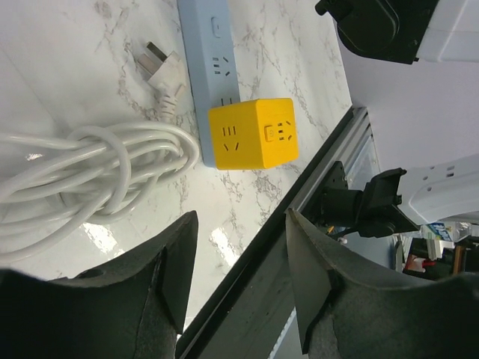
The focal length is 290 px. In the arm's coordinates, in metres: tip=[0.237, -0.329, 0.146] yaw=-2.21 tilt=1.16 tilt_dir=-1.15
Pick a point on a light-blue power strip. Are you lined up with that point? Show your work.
Light-blue power strip: at (203, 18)
Spot straight below the gripper: (136, 210)
Gap right in the picture ≈ 0.062 m
Gap up in the picture ≈ 0.176 m
Picture right, in the arm's axes = (cos(yaw), sin(yaw)) = (cos(-2.21), sin(-2.21)) = (-0.597, -0.803)
Picture up, in the arm's axes = (-sin(yaw), cos(yaw)) = (0.803, -0.597)
Move = gap right × picture right + gap up × picture up = 0.062 × (-0.597, -0.803) + 0.176 × (0.803, -0.597) = (0.104, -0.155) m
Target = tip + move = (0.237, -0.329) + (0.104, -0.155) = (0.341, -0.484) m
Distance to move = √(0.104² + (-0.155)²) = 0.187 m
Lined up (within 0.02 m)? 0.187 ≥ 0.02, so no
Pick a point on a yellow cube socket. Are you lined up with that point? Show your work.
Yellow cube socket: at (253, 132)
Spot straight below the gripper: (136, 210)
Gap right in the picture ≈ 0.077 m
Gap up in the picture ≈ 0.064 m
Picture right, in the arm's axes = (cos(yaw), sin(yaw)) = (cos(-2.21), sin(-2.21)) = (-0.597, -0.803)
Picture up, in the arm's axes = (-sin(yaw), cos(yaw)) = (0.803, -0.597)
Move = gap right × picture right + gap up × picture up = 0.077 × (-0.597, -0.803) + 0.064 × (0.803, -0.597) = (0.005, -0.100) m
Target = tip + move = (0.237, -0.329) + (0.005, -0.100) = (0.242, -0.429) m
Distance to move = √(0.005² + (-0.100)²) = 0.100 m
Lined up (within 0.02 m)? 0.100 ≥ 0.02, so no
